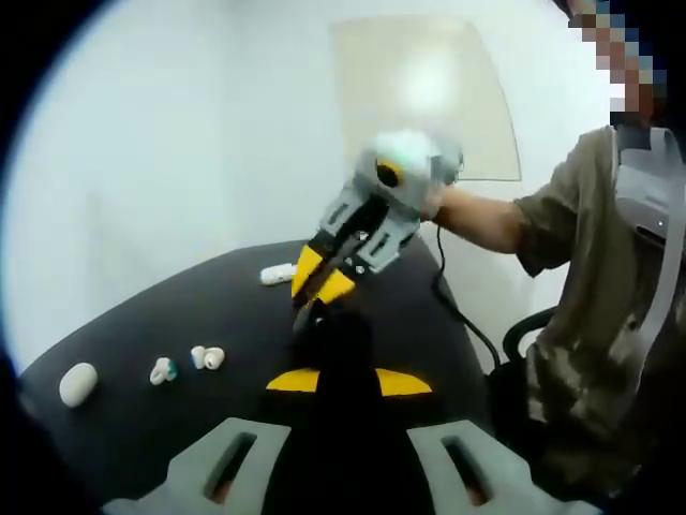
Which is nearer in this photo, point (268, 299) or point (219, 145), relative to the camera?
point (268, 299)

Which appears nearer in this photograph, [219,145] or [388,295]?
[388,295]

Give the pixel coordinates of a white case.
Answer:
(78, 383)

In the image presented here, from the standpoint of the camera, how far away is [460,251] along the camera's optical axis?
0.648 metres

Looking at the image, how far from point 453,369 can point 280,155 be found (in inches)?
30.76

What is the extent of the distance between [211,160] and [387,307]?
2.734ft

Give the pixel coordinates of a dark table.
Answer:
(128, 430)

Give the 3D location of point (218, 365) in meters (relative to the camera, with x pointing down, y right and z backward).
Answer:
(0.078, -0.101, -0.140)

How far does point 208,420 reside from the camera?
91mm

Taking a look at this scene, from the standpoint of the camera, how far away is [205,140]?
622mm

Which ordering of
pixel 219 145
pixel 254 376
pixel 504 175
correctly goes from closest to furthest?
pixel 254 376
pixel 504 175
pixel 219 145

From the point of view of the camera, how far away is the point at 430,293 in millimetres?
230

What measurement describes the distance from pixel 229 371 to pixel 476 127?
830 millimetres

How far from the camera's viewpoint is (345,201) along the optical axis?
21.7cm

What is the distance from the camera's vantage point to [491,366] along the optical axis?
0.742 metres

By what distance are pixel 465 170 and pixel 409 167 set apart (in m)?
0.598

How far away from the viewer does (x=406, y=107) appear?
578 millimetres

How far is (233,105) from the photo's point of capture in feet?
2.127

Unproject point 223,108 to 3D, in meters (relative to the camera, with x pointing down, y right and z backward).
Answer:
(-0.626, -0.512, -0.656)
